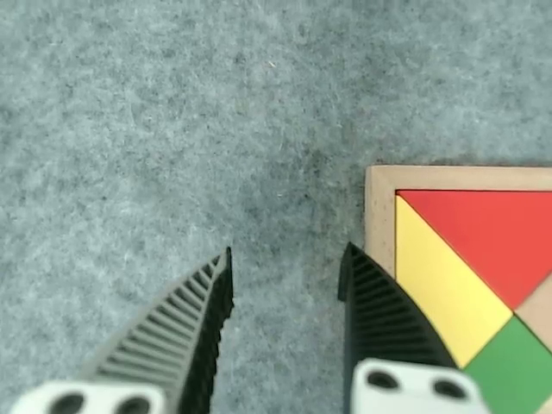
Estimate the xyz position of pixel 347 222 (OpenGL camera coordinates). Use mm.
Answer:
(29, -6, -152)

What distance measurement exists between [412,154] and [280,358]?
0.095 m

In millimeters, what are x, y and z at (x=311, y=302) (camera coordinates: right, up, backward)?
(15, -37, -151)

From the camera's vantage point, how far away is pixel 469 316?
0.154 meters

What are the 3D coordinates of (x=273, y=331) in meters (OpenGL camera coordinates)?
(0.000, -0.048, -0.151)

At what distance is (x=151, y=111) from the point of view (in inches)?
5.96

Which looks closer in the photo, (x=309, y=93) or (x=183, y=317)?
(x=183, y=317)

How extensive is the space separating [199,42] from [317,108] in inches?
2.07

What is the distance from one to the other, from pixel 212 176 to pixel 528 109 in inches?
5.01

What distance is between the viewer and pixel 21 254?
5.85 inches

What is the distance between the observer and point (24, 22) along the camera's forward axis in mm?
151

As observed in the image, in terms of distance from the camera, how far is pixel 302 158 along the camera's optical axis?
152 millimetres

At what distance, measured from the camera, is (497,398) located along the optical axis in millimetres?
154

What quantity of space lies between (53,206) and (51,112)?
36 mm

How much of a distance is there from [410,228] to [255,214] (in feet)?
0.202

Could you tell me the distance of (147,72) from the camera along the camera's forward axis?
15.2cm

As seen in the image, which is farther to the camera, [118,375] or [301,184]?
[301,184]

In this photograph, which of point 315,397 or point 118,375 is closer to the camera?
point 118,375

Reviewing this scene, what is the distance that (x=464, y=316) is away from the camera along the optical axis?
15.4cm

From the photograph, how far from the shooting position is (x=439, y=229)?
155 mm

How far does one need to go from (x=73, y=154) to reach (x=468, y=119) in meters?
0.154
